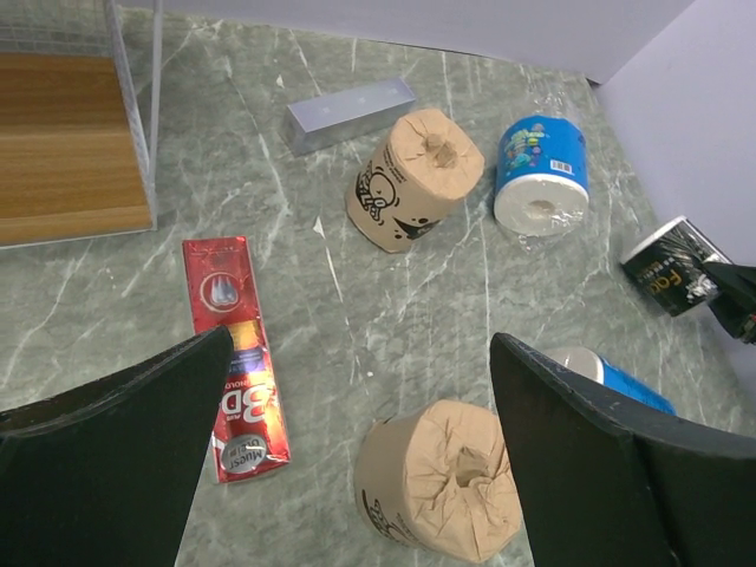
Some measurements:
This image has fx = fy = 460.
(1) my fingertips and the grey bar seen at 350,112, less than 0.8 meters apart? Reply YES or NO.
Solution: YES.
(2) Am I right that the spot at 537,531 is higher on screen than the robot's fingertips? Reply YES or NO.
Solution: NO.
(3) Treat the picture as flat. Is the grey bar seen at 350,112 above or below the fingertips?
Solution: Above.
